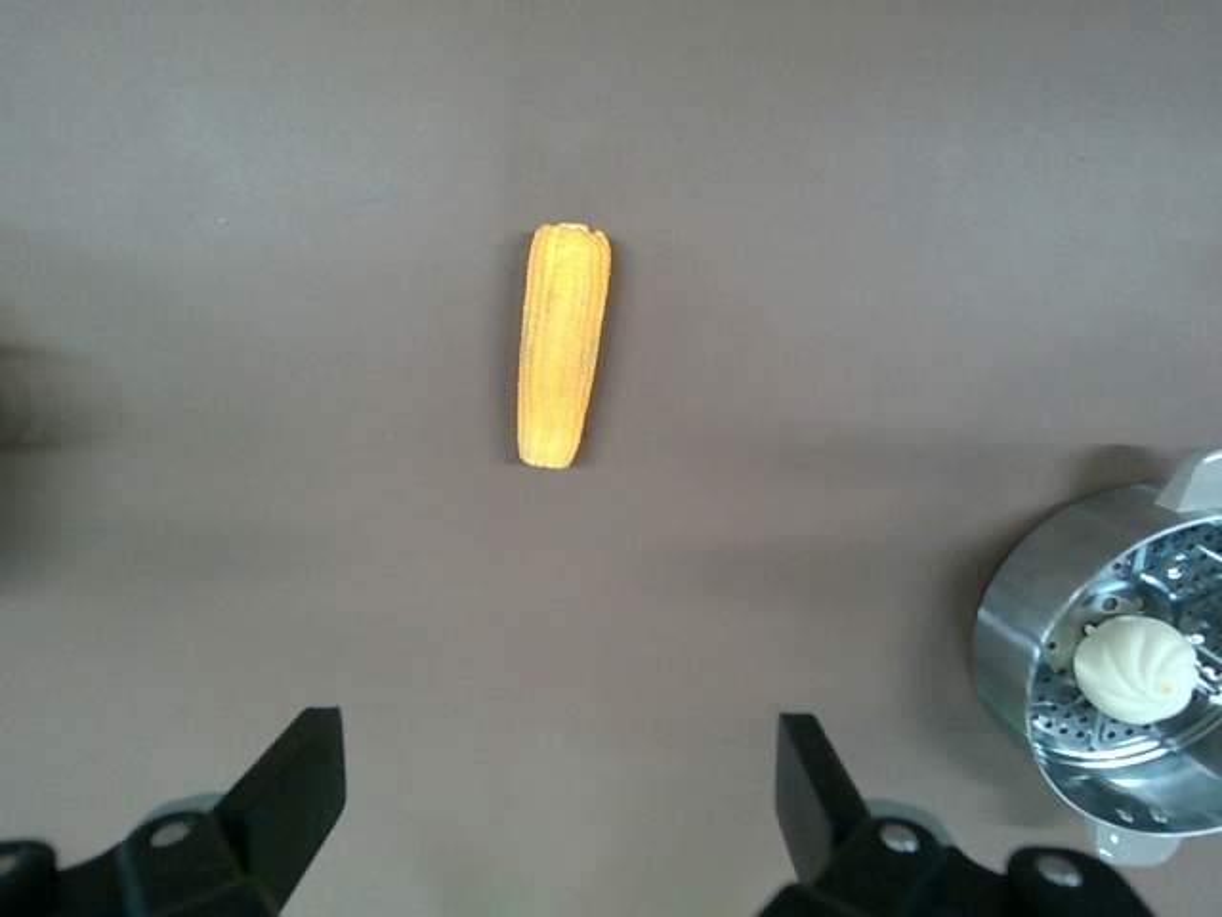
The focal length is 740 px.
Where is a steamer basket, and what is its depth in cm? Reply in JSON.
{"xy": [1022, 631], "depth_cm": 49.5}
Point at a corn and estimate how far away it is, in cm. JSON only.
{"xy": [562, 344], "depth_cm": 45.5}
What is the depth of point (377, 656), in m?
0.550
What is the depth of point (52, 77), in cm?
44.9
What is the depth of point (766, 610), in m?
0.550
